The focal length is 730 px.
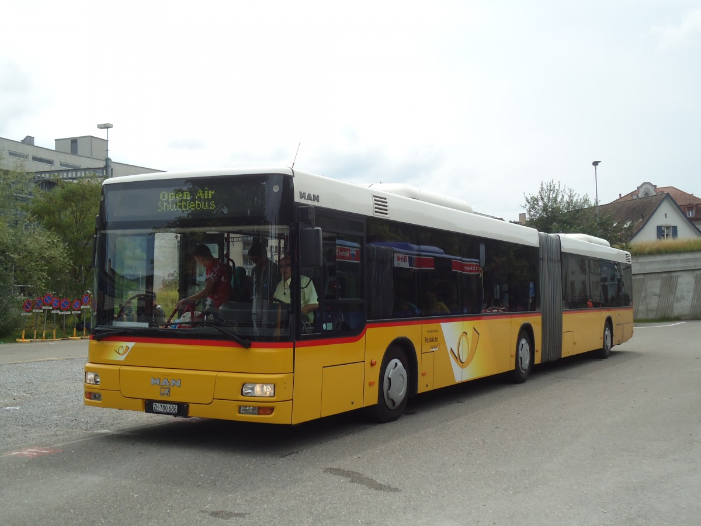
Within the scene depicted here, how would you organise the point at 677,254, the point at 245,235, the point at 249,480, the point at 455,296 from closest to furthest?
the point at 249,480 → the point at 245,235 → the point at 455,296 → the point at 677,254

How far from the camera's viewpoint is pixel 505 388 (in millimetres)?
12859

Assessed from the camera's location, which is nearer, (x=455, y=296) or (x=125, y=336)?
(x=125, y=336)

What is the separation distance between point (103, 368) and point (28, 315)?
73.8 ft

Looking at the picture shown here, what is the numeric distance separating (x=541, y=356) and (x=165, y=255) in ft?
30.0

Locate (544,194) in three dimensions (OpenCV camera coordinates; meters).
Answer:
(14.11, -4.99, 53.19)

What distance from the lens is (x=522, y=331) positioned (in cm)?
1370

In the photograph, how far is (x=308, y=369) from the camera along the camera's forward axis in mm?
7480

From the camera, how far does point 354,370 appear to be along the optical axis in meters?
8.31

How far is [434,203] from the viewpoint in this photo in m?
11.0

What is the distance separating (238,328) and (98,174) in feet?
112

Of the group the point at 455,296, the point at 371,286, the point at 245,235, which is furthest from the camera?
the point at 455,296

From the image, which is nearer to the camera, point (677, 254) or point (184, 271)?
point (184, 271)

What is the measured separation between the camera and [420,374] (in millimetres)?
9812

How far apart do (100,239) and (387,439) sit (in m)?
3.85

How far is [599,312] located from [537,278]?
15.0 ft

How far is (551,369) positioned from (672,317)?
33198 mm

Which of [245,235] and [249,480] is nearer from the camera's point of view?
[249,480]

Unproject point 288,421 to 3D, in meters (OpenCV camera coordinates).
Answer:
(-0.61, 1.55, 7.20)

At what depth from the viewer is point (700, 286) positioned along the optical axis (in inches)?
1793

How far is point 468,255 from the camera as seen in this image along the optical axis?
11.5 metres

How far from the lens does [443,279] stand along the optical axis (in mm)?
10547

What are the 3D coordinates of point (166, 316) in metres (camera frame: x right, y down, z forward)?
(-1.90, 0.55, 7.59)
